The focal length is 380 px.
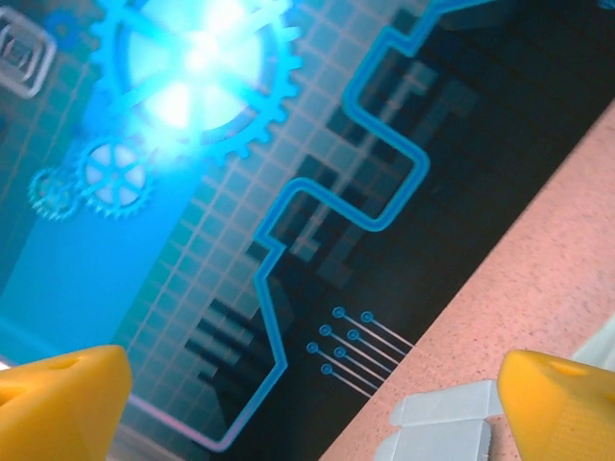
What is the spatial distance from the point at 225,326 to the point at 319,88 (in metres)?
0.383

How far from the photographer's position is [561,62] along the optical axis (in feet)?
1.518

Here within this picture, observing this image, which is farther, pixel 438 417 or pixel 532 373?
pixel 438 417

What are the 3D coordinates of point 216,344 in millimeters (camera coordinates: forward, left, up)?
(603, 147, -185)

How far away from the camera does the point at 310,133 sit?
0.514 meters

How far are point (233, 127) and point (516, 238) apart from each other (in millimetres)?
410

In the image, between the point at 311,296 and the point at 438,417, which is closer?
the point at 438,417

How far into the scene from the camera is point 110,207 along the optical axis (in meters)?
0.562

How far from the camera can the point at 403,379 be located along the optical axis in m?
0.541

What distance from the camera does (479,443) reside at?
0.348 metres

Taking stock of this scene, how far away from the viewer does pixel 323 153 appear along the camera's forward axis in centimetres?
51.8

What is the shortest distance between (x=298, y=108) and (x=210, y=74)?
127 millimetres

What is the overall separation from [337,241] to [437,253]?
0.470 feet

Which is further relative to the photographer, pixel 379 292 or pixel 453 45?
pixel 379 292

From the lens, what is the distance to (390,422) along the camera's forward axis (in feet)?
1.643

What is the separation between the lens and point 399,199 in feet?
1.711

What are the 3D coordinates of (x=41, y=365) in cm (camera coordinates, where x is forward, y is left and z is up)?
(7.8, 5.6, -2.9)

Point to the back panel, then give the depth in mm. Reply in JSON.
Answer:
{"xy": [183, 77], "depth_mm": 509}
